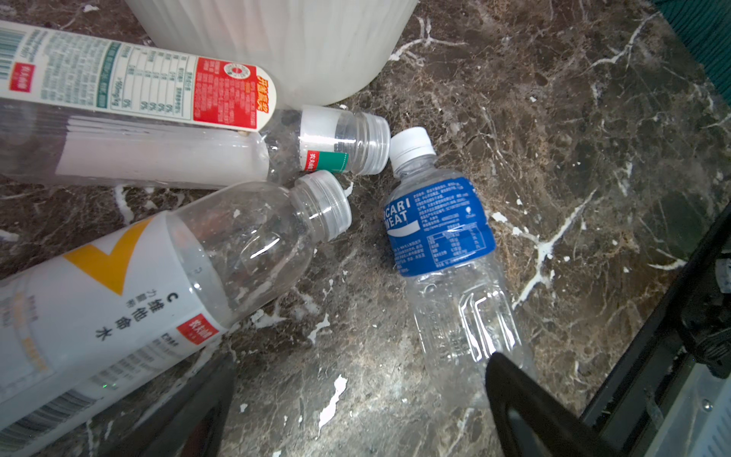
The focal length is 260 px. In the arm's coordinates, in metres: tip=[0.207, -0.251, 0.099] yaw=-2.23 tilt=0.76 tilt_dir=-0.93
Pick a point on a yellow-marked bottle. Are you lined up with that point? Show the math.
Yellow-marked bottle: at (118, 292)
Going straight down, the gripper lands at: (324, 333)
Offset right in the image ~ -0.089 m
Offset up in the image ~ 0.026 m
Image right, in the arm's axes = (cos(yaw), sin(yaw)) = (cos(-2.23), sin(-2.23)) = (-0.612, -0.790)
Image up, in the arm's axes = (-sin(yaw), cos(yaw)) = (0.790, -0.612)
Move = offset right * image right + offset up * image up = -0.089 * (-0.612, -0.790) + 0.026 * (0.790, -0.612) = (0.075, 0.054) m
Goal = tip + move = (0.207, -0.251) + (0.075, 0.054) = (0.282, -0.197) m
Distance to move = sqrt(0.075**2 + 0.054**2) = 0.092 m
Lined up (within 0.02 m)? 0.092 >= 0.02, so no
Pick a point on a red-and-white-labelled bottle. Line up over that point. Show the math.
Red-and-white-labelled bottle: at (138, 87)
Going straight down, the gripper lands at: (324, 333)
Offset right in the image ~ -0.097 m
Offset up in the image ~ 0.111 m
Image right, in the arm's axes = (cos(yaw), sin(yaw)) = (cos(-2.23), sin(-2.23)) = (-0.612, -0.790)
Image up, in the arm's axes = (-sin(yaw), cos(yaw)) = (0.790, -0.612)
Move = offset right * image right + offset up * image up = -0.097 * (-0.612, -0.790) + 0.111 * (0.790, -0.612) = (0.147, 0.009) m
Goal = tip + move = (0.207, -0.251) + (0.147, 0.009) = (0.354, -0.242) m
Distance to move = sqrt(0.147**2 + 0.009**2) = 0.147 m
Lined up already (within 0.02 m)? 0.147 >= 0.02, so no
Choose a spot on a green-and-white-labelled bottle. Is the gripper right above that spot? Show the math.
Green-and-white-labelled bottle: at (336, 138)
Going straight down, the gripper lands at: (324, 333)
Offset right in the image ~ -0.001 m
Offset up in the image ~ 0.114 m
Image right, in the arm's axes = (cos(yaw), sin(yaw)) = (cos(-2.23), sin(-2.23)) = (-0.612, -0.790)
Image up, in the arm's axes = (-sin(yaw), cos(yaw)) = (0.790, -0.612)
Move = offset right * image right + offset up * image up = -0.001 * (-0.612, -0.790) + 0.114 * (0.790, -0.612) = (0.091, -0.069) m
Goal = tip + move = (0.207, -0.251) + (0.091, -0.069) = (0.298, -0.320) m
Distance to move = sqrt(0.091**2 + (-0.069)**2) = 0.114 m
Lined up (within 0.02 m)? 0.114 >= 0.02, so no
